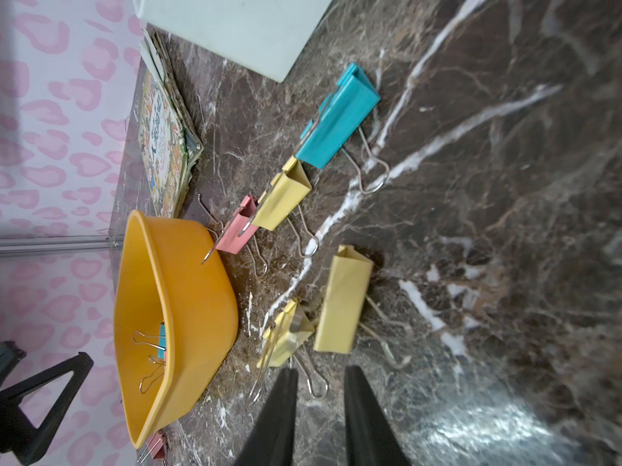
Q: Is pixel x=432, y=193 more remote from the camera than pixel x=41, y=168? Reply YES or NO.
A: NO.
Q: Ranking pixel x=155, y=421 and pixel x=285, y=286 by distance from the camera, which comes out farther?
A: Pixel x=155, y=421.
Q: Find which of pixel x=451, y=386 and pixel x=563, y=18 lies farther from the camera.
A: Pixel x=451, y=386.
